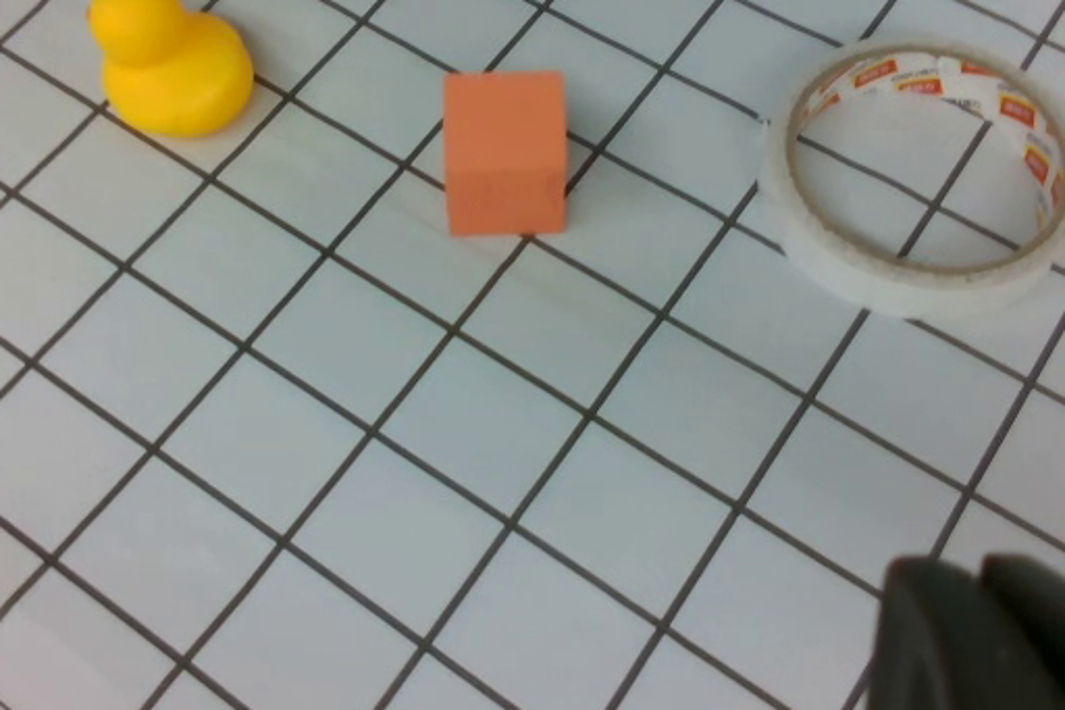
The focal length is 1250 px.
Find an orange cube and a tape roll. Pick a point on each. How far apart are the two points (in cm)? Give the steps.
Orange cube: at (508, 155), depth ≈ 36.6 cm
Tape roll: at (920, 159), depth ≈ 40.5 cm
Difference across the image ≈ 13.3 cm
Depth difference = 40.5 − 36.6 = 3.9 cm
Total distance = √(difference across the image² + depth difference²) = √(13.3² + 3.9²) = 13.9 cm
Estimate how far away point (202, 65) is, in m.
0.405
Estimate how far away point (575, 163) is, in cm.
40.8
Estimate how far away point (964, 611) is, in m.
0.099
